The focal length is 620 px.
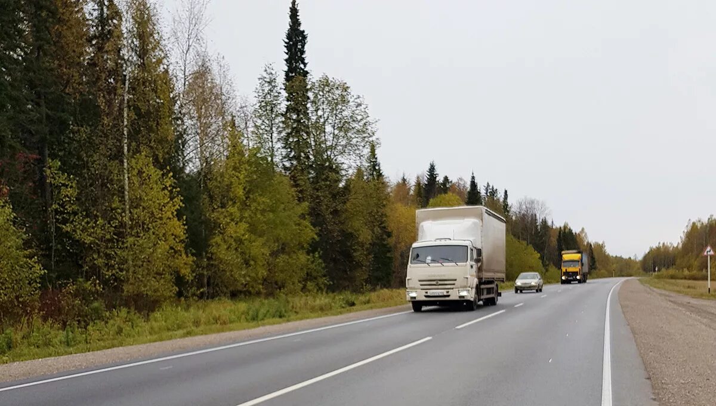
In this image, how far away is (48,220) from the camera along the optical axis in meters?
27.2

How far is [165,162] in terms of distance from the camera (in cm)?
2884

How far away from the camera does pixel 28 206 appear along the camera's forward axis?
1073 inches

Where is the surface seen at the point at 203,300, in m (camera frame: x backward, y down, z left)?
(-30.92, 4.88, 7.74)

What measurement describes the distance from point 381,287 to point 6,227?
2080 inches

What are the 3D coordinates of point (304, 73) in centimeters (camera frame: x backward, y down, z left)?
(-5231, -1093, 452)

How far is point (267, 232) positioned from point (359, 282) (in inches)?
721

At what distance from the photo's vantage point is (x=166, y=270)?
24.4 metres

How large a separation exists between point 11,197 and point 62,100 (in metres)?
5.38

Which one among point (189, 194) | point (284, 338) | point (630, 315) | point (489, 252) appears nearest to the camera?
point (284, 338)

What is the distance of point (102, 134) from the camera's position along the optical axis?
25.3 meters

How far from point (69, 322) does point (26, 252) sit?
2.61m

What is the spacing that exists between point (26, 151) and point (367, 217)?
82.8ft

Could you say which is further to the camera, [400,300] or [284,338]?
[400,300]

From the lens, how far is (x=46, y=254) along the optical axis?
1051 inches

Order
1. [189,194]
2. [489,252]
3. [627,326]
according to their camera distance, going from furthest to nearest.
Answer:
1. [189,194]
2. [489,252]
3. [627,326]

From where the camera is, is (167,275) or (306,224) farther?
(306,224)

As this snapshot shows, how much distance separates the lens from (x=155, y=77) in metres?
26.7

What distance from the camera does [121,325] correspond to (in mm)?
18797

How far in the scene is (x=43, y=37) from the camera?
27.9 metres

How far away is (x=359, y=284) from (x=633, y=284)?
112 feet

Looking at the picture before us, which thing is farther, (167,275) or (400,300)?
(400,300)

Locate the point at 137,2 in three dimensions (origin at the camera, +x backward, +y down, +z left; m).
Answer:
(-26.72, -8.68, 9.53)
